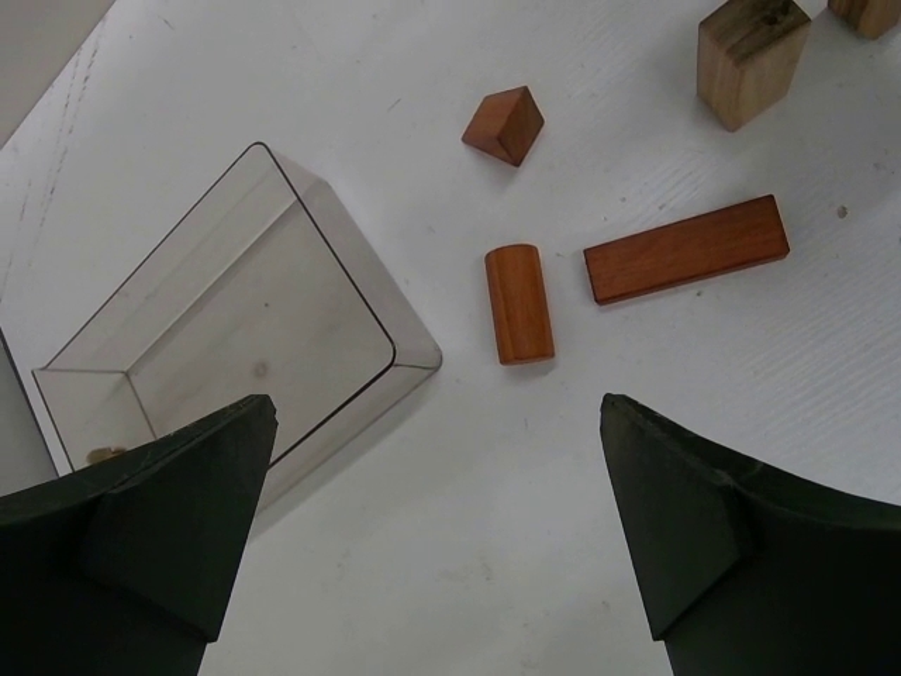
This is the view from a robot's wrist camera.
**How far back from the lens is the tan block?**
22 centimetres

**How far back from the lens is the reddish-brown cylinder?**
28 centimetres

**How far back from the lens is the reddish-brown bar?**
26 centimetres

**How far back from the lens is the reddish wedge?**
28 centimetres

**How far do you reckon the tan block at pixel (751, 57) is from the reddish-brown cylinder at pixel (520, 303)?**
14 centimetres

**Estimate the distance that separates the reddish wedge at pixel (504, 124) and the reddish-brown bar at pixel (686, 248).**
11 centimetres

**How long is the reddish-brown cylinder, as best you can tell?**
6 centimetres

